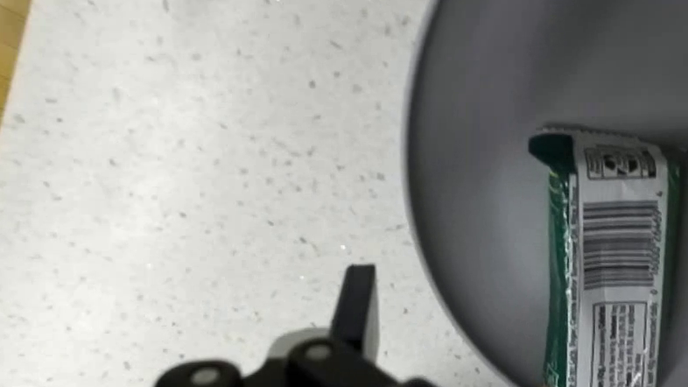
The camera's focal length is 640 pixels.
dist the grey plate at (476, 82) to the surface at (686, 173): 0.086 m
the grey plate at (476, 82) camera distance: 0.223 m
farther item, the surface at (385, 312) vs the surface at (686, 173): the surface at (385, 312)
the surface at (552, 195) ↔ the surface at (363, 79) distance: 0.080 m
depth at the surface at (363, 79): 0.229 m
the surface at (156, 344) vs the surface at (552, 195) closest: the surface at (552, 195)
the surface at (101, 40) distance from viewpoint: 0.237 m
